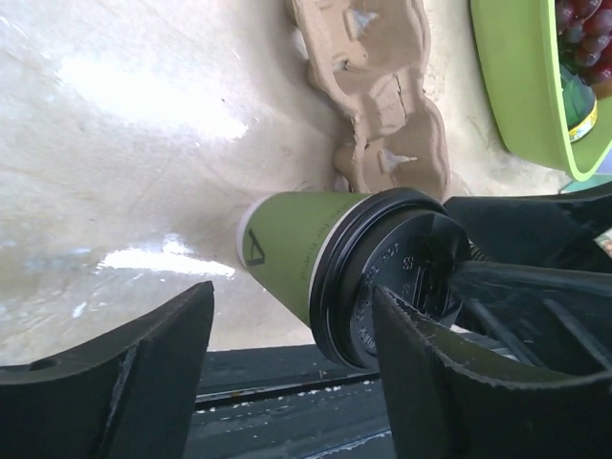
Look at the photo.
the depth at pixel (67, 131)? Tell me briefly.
Pixel (67, 131) has a depth from the camera of 17.7 cm.
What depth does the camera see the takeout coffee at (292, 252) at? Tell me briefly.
The takeout coffee at (292, 252) sits 18.2 cm from the camera.
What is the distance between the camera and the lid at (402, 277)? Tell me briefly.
In this image, the depth of the lid at (402, 277) is roughly 16.8 cm.
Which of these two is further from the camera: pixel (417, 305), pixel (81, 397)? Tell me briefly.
Looking at pixel (417, 305) and pixel (81, 397), the one further back is pixel (417, 305).
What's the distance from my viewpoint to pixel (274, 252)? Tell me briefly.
Pixel (274, 252) sits 19.5 cm from the camera.
